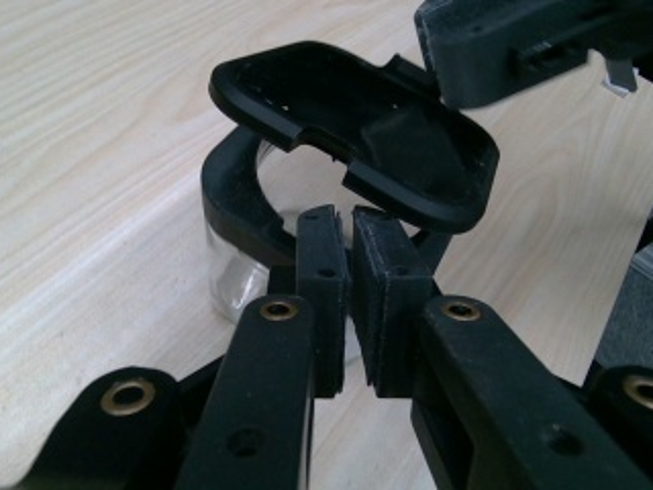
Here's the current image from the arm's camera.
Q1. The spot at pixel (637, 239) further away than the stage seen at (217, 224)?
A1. I can't spot any stage.

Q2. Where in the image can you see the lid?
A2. (362, 131)

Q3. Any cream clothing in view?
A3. No

